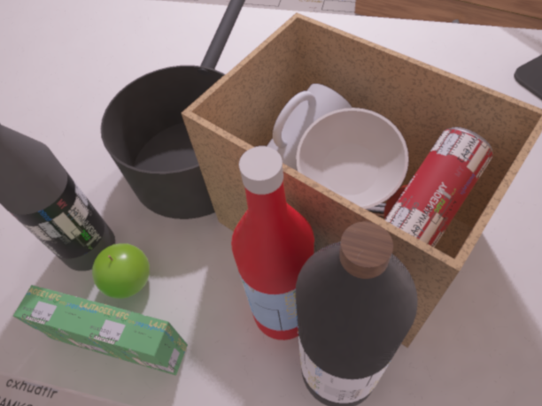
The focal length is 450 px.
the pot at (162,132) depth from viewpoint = 739 mm.
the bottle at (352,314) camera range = 285 mm.
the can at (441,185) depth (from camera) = 417 mm.
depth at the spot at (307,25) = 528 mm.
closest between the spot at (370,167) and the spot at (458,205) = The spot at (458,205).
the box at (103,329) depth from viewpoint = 473 mm.
